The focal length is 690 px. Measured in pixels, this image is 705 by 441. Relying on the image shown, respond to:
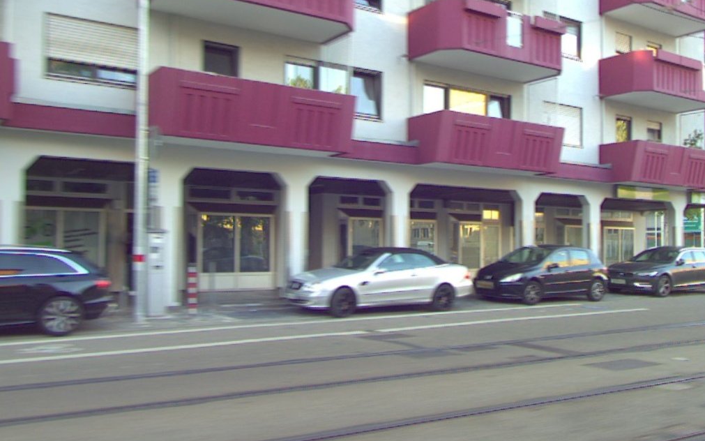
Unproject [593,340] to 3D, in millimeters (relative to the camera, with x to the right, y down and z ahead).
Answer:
(3689, 1760, 10576)

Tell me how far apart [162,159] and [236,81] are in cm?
237

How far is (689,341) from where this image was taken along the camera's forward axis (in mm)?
10400

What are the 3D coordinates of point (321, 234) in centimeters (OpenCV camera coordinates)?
(-97, 45, 2181)

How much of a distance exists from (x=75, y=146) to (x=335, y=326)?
21.3 ft

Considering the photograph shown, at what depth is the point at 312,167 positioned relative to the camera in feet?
55.9

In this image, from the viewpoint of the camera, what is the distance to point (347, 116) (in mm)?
15950

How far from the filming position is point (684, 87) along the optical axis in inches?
924

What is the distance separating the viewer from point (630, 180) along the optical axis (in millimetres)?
23829

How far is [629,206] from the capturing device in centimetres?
3072

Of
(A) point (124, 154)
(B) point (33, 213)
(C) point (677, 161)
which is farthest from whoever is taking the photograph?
(C) point (677, 161)

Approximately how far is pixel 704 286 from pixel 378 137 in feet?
41.8

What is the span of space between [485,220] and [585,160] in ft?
16.0

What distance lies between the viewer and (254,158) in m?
16.1

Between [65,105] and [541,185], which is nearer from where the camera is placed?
[65,105]

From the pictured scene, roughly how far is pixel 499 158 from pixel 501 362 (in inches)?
441

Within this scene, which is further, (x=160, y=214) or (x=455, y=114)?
(x=455, y=114)

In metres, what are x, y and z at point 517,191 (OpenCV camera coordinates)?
(5.06, -0.84, 21.21)

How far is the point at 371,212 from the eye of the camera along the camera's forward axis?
2265 cm

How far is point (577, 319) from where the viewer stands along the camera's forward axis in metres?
13.3

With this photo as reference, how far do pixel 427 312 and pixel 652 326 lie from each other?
14.7ft

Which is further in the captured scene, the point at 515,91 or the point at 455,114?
the point at 515,91

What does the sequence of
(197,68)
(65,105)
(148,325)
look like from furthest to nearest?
1. (197,68)
2. (65,105)
3. (148,325)
